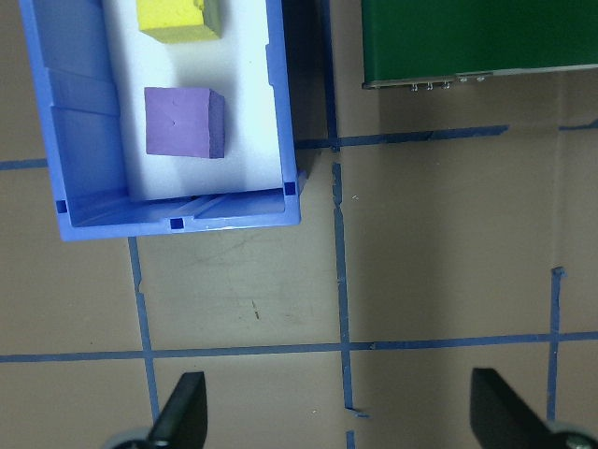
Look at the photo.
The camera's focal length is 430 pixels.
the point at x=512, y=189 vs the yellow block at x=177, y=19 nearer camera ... yellow block at x=177, y=19
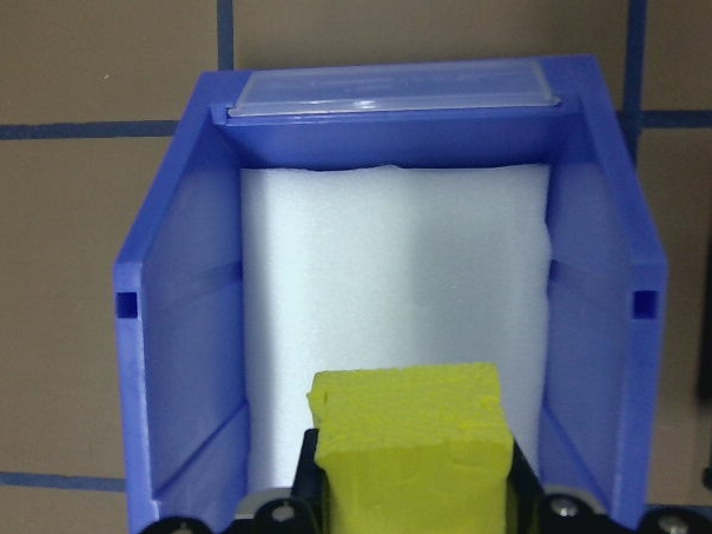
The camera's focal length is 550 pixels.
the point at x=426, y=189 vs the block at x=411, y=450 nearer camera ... block at x=411, y=450
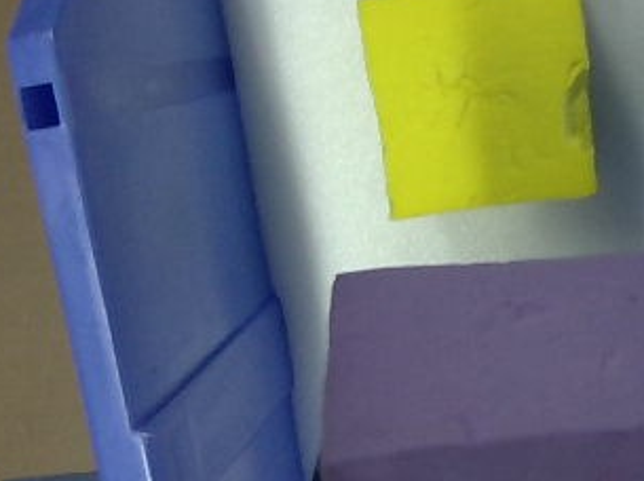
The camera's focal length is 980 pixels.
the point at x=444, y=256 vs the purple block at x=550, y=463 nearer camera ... purple block at x=550, y=463
